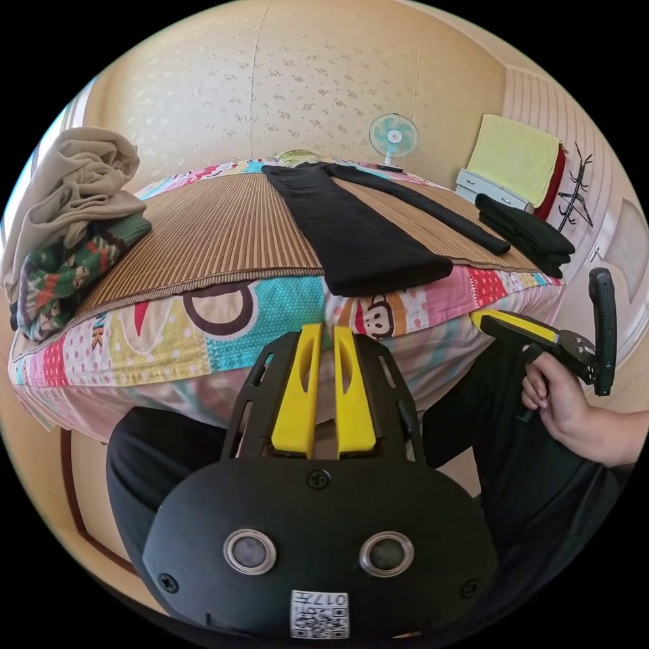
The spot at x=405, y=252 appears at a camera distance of 21 cm.
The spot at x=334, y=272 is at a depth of 18 cm.
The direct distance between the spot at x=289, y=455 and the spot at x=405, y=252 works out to 23 cm.
